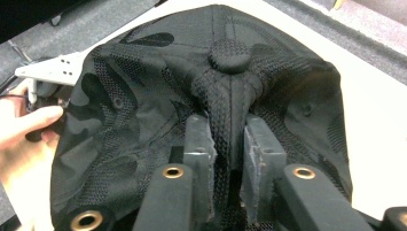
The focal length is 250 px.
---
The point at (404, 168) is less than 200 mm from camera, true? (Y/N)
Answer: N
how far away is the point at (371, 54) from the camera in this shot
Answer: 1253 mm
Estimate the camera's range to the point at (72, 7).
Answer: 1537 mm
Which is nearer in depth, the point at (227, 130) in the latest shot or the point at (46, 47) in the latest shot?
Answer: the point at (227, 130) in the latest shot
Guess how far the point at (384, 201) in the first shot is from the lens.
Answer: 343 mm
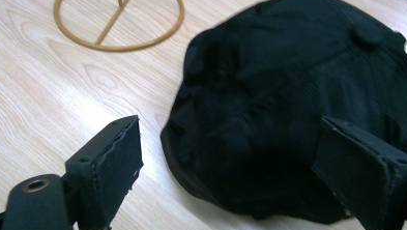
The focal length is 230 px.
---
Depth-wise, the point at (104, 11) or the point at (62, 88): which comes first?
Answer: the point at (62, 88)
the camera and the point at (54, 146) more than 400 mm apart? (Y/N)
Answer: N
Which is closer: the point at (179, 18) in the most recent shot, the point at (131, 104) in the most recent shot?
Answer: the point at (131, 104) in the most recent shot
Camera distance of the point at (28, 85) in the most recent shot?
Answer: 224 mm
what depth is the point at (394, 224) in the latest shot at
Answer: 60 mm
